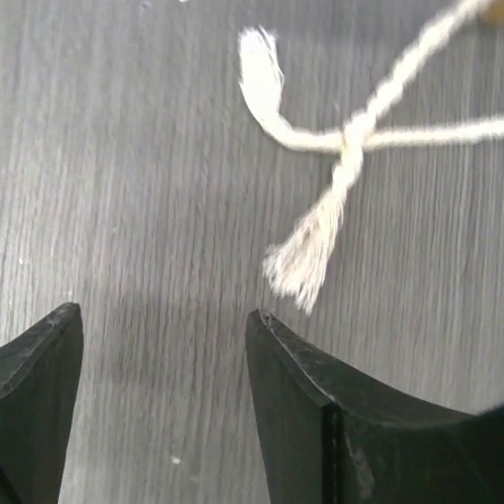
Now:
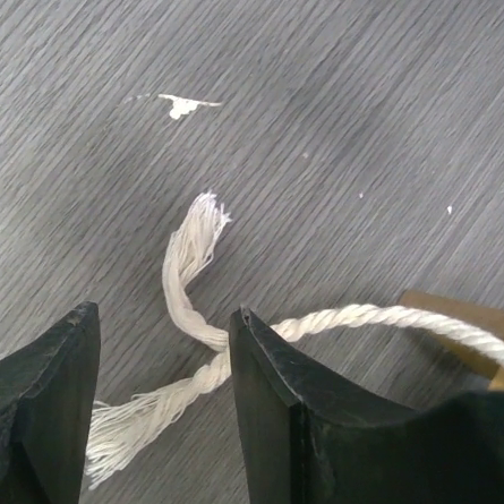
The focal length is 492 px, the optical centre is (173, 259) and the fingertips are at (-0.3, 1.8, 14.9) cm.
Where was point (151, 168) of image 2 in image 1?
[191, 45]
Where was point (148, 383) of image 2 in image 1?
[301, 209]
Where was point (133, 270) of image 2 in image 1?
[229, 130]
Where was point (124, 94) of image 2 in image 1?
[136, 9]
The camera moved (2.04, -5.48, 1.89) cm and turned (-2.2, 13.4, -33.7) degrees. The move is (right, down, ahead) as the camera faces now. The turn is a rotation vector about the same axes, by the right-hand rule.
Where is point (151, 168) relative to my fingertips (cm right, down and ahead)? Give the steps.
Same point in image 1: (191, 45)
Lens distortion: small
Corrected for the turn = (191, 45) rotated by (2.2, -13.4, 33.7) degrees = (204, 39)
Parallax in y = 39 − 168 = -129 px
Pixels from centre = 39 − 259 = -220 px
Depth = (focal length × move down − pixels from centre × move ahead) / parallax = (492 × (-5.48) − (-220) × 1.89) / (-129) = (-2696.16 − (-415.8)) / (-129) = -2280.36 / (-129) = 17.7 cm
Right of the camera = (x − centre x) × depth / focal length = (151 − 173) × 17.7 / 492 = -0.8 cm
Down from the camera = (y − centre y) × depth / focal length = (168 − 259) × 17.7 / 492 = -3.3 cm
From the fingertips = (right, down, depth) − fingertips = (-0.8, -3.3, 17.7) − (-0.3, 1.8, 14.9) = (-0.5, -5.1, 2.8) cm
Between the fingers? no
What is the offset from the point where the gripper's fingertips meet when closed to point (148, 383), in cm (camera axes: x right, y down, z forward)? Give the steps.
Same point in image 1: (301, 209)
Lens distortion: small
Corrected for the turn = (301, 209) rotated by (2.2, -13.4, 33.7) degrees = (201, 238)
Parallax in y = 238 − 383 = -145 px
Pixels from centre = 238 − 259 = -21 px
Depth = (focal length × move down − pixels from centre × move ahead) / parallax = (492 × (-5.48) − (-21) × 1.89) / (-145) = (-2696.16 − (-39.69)) / (-145) = -2656.47 / (-145) = 18.3 cm
Right of the camera = (x − centre x) × depth / focal length = (148 − 173) × 18.3 / 492 = -0.9 cm
Down from the camera = (y − centre y) × depth / focal length = (383 − 259) × 18.3 / 492 = 4.6 cm
From the fingertips = (right, down, depth) − fingertips = (-0.9, 4.6, 18.3) − (-0.3, 1.8, 14.9) = (-0.6, 2.8, 3.4) cm
Between the fingers? no
